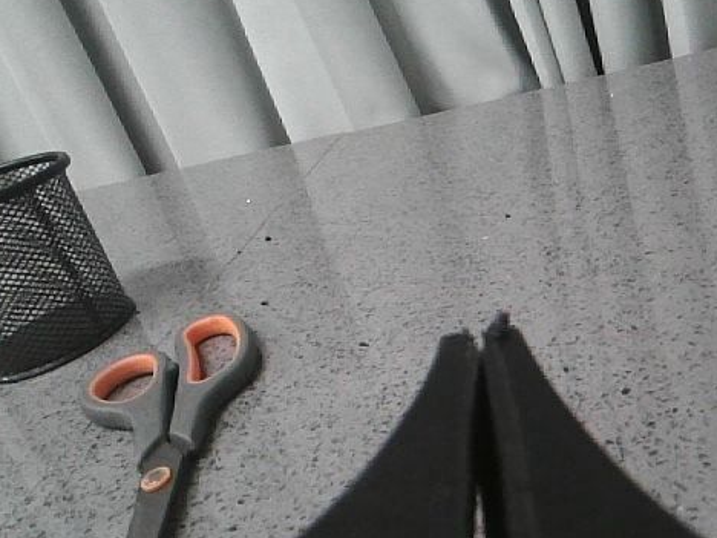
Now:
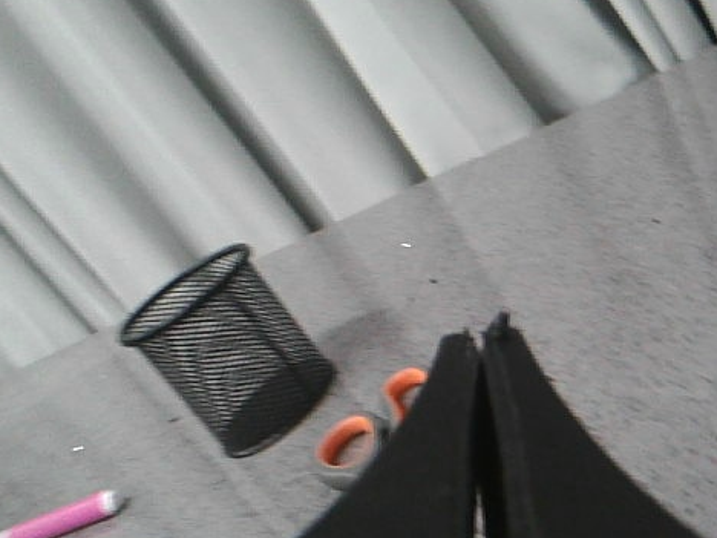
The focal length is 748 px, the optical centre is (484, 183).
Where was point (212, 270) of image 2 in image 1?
[16, 175]
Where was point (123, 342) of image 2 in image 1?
out of view
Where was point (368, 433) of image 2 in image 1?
[153, 373]
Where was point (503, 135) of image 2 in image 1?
[377, 116]
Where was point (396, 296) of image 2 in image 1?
[223, 248]
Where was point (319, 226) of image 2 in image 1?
[158, 169]
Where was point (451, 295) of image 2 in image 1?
[283, 254]
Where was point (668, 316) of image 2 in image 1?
[497, 301]
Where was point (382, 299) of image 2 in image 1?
[208, 249]
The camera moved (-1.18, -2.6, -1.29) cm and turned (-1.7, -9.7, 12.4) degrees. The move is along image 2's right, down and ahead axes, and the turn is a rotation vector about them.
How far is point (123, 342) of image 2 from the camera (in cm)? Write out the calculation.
Same point in image 1: out of view, so can't triangulate
Estimated depth ≈ 42.7 cm
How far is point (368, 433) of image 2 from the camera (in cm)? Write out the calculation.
Same point in image 1: (153, 373)
Lens distortion: small
Corrected for the turn = (153, 373) rotated by (1.7, 9.7, -12.4) degrees = (338, 390)
Shift in y = 390 - 433 = -43 px
Pixels from centre = 390 - 183 = 207 px
Depth = (focal length × move down - pixels from centre × move ahead) / shift = (748 × (-2.6) - 207 × (-1.29)) / (-43) = (-1944.8 - (-267.03)) / (-43) = -1677.77 / (-43) = 39.0 cm
